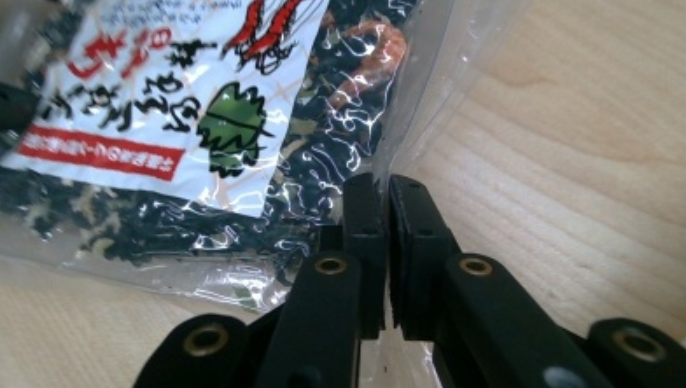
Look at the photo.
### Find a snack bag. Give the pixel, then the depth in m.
x=240, y=121, 0.141 m

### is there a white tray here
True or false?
False.

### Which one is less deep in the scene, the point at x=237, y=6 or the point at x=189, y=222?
The point at x=189, y=222.

